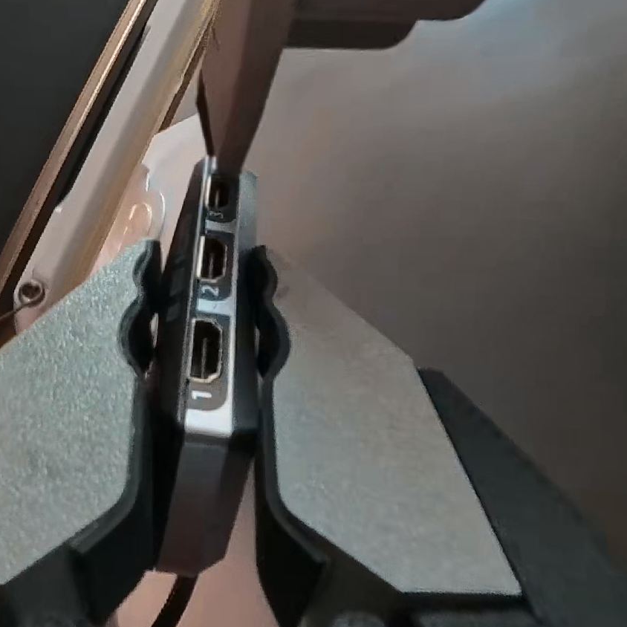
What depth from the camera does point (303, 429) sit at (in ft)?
0.278

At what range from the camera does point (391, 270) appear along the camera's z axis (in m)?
0.243

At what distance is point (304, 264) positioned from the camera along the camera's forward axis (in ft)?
0.921

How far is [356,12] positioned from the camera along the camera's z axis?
0.138m

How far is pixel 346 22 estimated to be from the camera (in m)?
0.181
